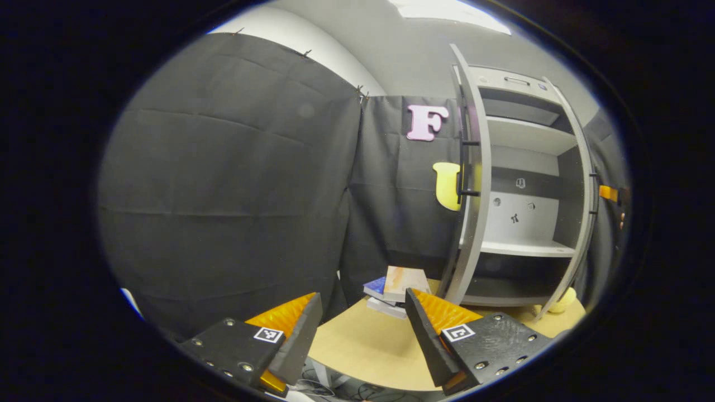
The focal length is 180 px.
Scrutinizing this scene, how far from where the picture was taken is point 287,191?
30.69 inches

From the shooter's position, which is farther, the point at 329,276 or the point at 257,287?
the point at 329,276

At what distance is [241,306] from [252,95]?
1065mm

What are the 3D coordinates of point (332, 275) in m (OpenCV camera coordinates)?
(-0.163, 0.522, 1.068)

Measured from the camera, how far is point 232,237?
22.35 inches

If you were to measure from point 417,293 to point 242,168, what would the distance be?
2.345ft

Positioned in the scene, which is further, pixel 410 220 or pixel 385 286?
pixel 410 220

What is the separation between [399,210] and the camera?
1048mm

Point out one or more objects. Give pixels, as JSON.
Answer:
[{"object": "grey cabinet", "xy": [519, 184]}, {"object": "tan table", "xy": [363, 346]}]

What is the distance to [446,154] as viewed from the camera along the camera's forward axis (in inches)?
37.32

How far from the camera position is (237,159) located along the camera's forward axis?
0.56 m

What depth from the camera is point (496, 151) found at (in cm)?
54.2

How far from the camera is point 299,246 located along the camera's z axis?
0.86 m

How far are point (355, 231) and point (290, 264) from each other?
0.48 metres

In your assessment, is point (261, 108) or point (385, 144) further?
point (385, 144)

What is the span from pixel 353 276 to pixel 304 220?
1.984 feet

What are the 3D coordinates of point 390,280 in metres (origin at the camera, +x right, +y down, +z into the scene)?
(0.154, 0.400, 0.758)

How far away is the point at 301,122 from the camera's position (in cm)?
78.7
